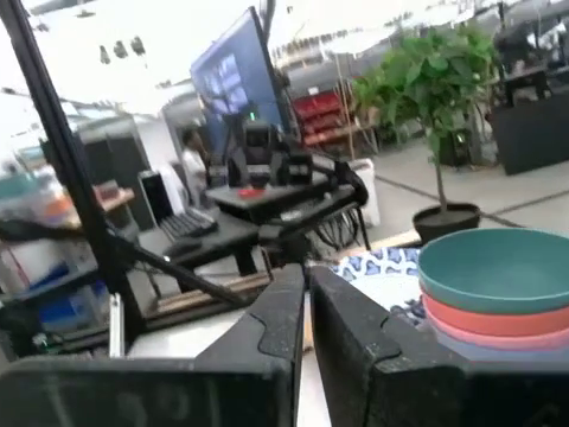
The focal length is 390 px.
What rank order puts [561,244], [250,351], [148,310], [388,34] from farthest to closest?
[388,34] > [148,310] > [561,244] > [250,351]

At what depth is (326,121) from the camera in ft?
15.48

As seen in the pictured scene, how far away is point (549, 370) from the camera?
0.118 ft

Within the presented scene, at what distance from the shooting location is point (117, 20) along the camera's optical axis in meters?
3.71

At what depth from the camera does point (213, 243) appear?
1.24 meters

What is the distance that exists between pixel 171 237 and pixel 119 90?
312.9cm

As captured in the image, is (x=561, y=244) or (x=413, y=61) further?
(x=413, y=61)

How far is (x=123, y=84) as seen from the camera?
386.8 centimetres

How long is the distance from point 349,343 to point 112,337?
33.62 inches

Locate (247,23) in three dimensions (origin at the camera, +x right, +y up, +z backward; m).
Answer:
(-0.094, 0.471, -0.945)

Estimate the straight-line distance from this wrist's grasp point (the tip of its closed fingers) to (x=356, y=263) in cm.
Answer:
51.7

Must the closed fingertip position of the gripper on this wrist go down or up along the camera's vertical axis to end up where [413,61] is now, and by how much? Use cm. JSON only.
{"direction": "up", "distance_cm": 29.2}

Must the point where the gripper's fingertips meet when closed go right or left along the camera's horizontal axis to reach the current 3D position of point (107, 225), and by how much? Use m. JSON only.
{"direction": "left", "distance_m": 0.381}

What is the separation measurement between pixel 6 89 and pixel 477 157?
492.3 centimetres

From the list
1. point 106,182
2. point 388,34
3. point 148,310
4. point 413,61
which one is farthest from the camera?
point 388,34

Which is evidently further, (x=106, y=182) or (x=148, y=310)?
(x=106, y=182)

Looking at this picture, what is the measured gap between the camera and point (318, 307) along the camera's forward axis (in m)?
0.09

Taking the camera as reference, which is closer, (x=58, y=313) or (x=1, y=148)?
(x=58, y=313)

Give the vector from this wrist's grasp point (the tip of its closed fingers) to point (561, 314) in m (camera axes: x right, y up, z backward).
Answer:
(0.217, -0.063, -0.206)

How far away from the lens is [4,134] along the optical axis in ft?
11.88

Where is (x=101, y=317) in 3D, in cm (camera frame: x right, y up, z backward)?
(-45.7, -25.8, -93.1)

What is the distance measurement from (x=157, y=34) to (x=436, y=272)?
13.598ft

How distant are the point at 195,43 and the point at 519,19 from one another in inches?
148.94

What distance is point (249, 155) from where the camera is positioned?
68.9cm

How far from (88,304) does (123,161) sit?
275.6 cm

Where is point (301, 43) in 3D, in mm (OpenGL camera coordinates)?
(195, 1984, -4478)

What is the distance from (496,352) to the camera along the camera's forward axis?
342mm
